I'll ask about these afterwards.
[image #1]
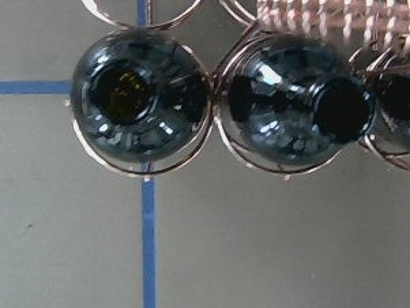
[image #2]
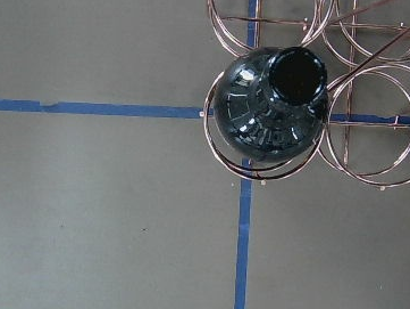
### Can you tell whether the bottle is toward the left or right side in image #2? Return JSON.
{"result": "right"}

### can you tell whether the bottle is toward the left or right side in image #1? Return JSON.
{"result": "left"}

